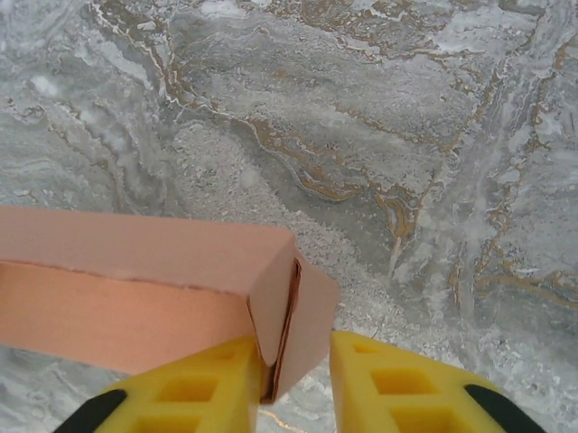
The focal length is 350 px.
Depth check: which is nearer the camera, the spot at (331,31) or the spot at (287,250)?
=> the spot at (287,250)
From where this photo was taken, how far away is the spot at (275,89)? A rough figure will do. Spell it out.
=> twenty-three centimetres
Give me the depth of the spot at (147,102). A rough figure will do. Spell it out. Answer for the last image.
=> twenty-six centimetres
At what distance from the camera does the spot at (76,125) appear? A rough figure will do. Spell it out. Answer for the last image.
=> twenty-seven centimetres
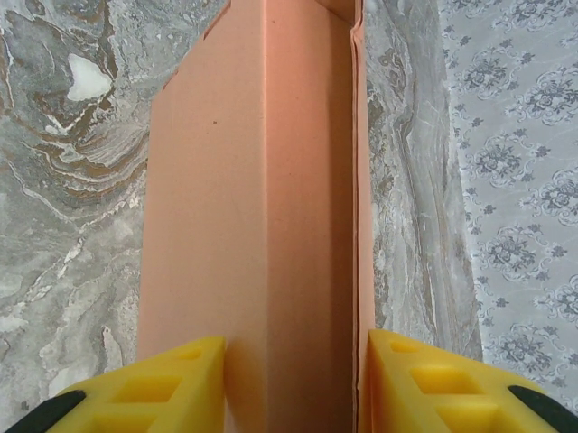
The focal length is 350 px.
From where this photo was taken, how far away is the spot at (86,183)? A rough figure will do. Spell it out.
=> fifteen centimetres
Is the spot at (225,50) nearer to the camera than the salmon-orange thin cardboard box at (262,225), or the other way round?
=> the salmon-orange thin cardboard box at (262,225)
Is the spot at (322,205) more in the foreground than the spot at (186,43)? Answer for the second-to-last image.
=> yes
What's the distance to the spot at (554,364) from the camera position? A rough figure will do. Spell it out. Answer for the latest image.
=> thirty-nine centimetres
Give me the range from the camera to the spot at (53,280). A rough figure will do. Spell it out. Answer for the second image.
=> fourteen centimetres
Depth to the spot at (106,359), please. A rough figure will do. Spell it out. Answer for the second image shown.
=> fifteen centimetres
